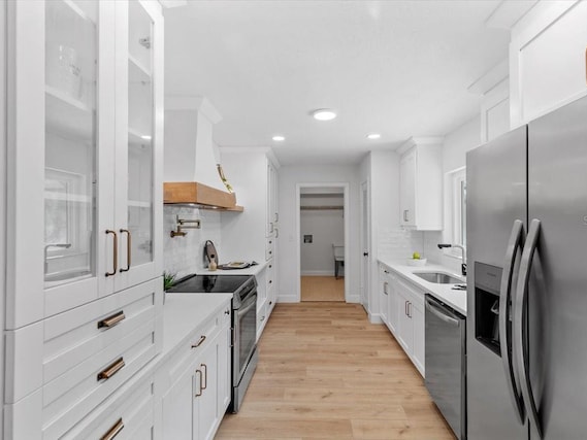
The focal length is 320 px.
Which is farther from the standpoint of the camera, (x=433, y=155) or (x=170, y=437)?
(x=433, y=155)

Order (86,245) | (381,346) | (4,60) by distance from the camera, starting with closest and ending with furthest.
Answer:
(4,60) → (86,245) → (381,346)

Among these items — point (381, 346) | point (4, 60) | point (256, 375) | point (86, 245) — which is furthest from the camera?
point (381, 346)

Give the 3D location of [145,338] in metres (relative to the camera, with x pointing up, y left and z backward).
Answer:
(-0.43, 0.53, -1.19)

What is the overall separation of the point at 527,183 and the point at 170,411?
1640 mm

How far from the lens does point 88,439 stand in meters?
0.90

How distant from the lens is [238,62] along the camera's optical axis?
2.01 meters

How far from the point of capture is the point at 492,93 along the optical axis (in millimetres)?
2142

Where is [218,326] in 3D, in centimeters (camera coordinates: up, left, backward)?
(-68, 48, -210)

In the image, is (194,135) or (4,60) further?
(194,135)

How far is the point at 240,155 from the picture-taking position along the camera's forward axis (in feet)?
14.6

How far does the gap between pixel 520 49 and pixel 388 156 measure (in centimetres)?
305

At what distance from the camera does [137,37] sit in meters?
1.17

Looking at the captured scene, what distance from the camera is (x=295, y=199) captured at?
5612 mm

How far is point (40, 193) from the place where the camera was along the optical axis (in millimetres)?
722

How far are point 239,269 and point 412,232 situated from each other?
7.87ft

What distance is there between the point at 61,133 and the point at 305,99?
2.06 meters

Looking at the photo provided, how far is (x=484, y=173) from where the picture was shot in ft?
4.36

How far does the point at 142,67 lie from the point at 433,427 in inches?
105

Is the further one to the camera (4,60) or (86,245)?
(86,245)

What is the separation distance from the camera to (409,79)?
87.4 inches

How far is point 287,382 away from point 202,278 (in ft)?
3.96

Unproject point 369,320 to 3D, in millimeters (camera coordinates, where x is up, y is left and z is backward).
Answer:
(-1414, -1073, -4490)
